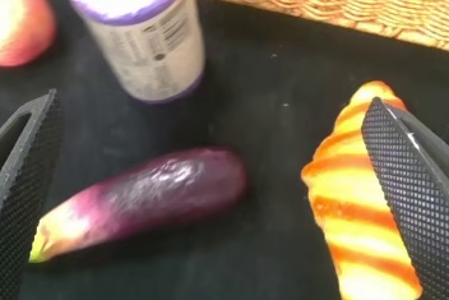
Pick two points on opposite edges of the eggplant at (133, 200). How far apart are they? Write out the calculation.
Actual size ≈ 3.8 cm
Endpoints: (125, 172), (142, 231)
Apparent size = sqrt((142 - 125)^2 + (231 - 172)^2) = 61 px
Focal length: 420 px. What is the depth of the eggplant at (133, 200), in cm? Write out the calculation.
Distance from the camera = focal length * actual size / apparent size = 420 * 3.8 / 61 = 26.2 cm
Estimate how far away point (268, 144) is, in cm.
28.9
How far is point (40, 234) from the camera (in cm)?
26.6
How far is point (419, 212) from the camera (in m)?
0.096
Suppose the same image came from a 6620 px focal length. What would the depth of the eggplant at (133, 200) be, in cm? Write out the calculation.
Distance from the camera = focal length * actual size / apparent size = 6620 * 3.8 / 61 = 412.4 cm
